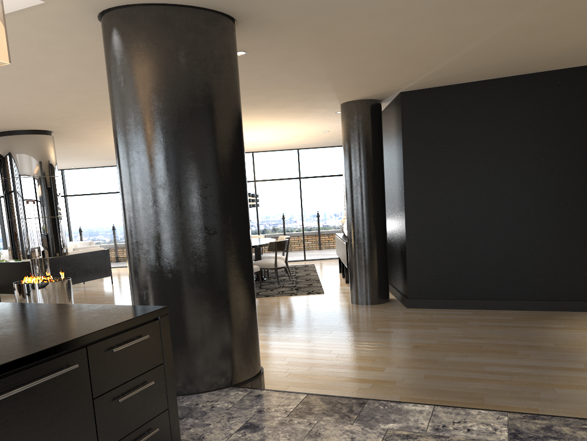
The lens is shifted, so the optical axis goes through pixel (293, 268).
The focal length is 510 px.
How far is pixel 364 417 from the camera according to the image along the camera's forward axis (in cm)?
291

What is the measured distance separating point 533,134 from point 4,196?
7.19 metres

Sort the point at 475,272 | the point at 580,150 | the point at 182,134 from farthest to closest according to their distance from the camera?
the point at 475,272 → the point at 580,150 → the point at 182,134

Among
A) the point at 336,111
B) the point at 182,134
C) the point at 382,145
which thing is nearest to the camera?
the point at 182,134

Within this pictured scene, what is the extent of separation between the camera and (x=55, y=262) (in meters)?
9.37

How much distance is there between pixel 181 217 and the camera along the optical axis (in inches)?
130

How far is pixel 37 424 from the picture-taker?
156 cm

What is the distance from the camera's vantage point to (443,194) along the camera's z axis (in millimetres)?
6258

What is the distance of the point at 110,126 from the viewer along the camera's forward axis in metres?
7.36

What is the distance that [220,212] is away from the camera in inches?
135

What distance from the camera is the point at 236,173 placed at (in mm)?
3499

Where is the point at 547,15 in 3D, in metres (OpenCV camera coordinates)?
(1.91, -1.91, 3.81)

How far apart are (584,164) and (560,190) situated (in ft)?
1.18

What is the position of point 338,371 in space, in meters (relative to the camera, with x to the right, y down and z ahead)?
(0.39, 0.89, 4.37)

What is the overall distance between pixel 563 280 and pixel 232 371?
4.31 metres

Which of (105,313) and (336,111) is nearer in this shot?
(105,313)

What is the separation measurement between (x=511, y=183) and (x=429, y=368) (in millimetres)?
2863

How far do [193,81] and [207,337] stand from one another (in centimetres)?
168

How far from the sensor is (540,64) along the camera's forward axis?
532 cm

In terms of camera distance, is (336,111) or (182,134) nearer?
(182,134)

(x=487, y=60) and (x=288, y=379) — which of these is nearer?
(x=288, y=379)

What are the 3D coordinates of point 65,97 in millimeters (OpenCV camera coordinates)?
(-2453, -1835, 5434)

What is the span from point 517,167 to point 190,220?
4.27m
